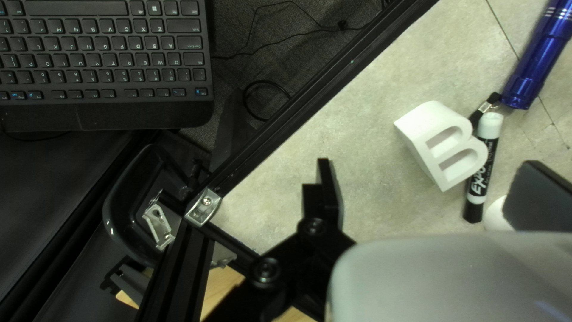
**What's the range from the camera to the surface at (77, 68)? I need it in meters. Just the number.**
0.406

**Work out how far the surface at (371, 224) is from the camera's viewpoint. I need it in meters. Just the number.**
0.342

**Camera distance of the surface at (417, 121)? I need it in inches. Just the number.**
10.5

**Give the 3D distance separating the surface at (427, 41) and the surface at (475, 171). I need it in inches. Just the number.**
4.6

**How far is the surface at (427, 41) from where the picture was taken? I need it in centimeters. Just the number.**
25.4

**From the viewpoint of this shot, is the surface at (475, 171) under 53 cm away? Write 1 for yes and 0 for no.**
1

